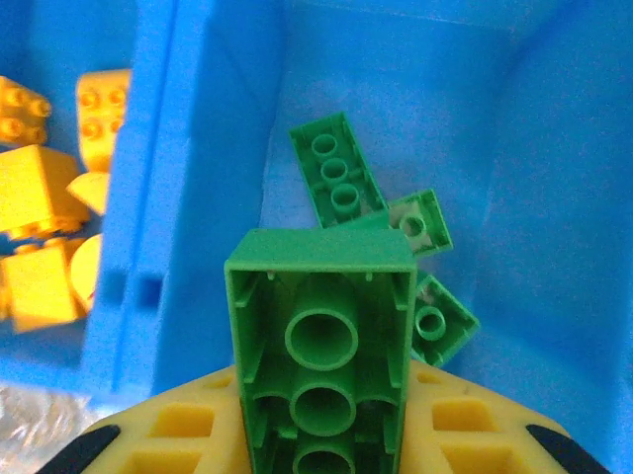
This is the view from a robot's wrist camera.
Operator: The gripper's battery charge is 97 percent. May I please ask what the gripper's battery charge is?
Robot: The gripper's battery charge is 97 percent.
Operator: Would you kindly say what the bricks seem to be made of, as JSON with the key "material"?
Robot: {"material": "plastic"}
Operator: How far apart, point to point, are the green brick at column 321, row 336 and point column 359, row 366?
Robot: Approximately 1.1 centimeters.
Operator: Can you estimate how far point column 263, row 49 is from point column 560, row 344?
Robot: Approximately 17.1 centimeters.
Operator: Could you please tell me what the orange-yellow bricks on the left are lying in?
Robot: The orange-yellow bricks are lying in a blue bin.
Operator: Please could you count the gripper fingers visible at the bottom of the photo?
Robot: Two gripper fingers
